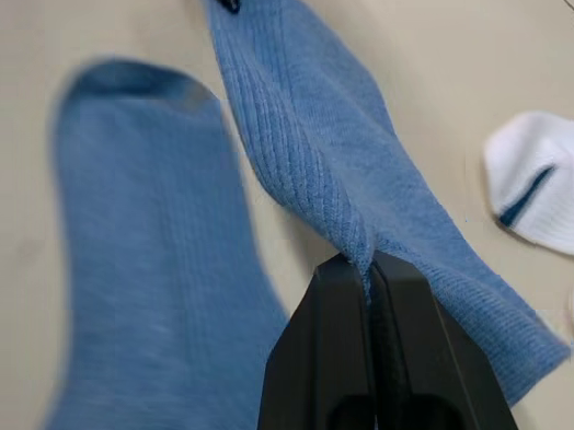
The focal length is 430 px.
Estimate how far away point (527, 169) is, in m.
0.207
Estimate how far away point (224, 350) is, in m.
0.148
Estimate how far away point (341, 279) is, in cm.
7.9
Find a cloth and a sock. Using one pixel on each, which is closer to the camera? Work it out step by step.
Cloth: pixel (570, 186), depth ≈ 20.2 cm
Sock: pixel (178, 317), depth ≈ 15.1 cm
Compare the depths: 15.1 < 20.2
Answer: sock
